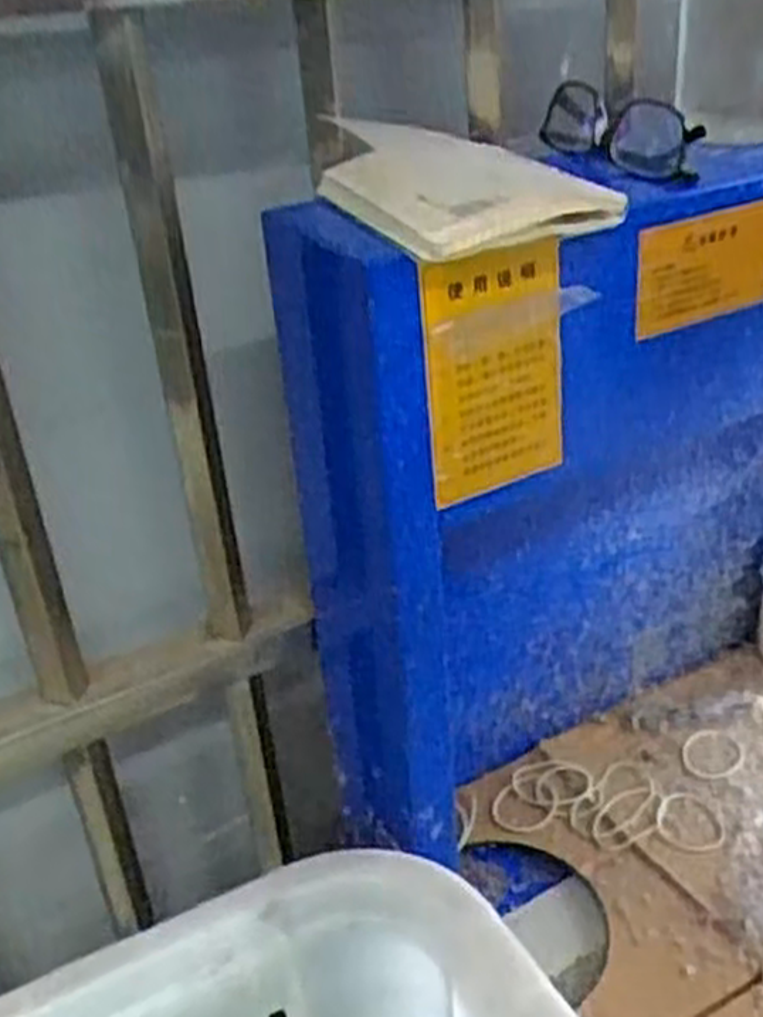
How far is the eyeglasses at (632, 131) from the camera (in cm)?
63.6
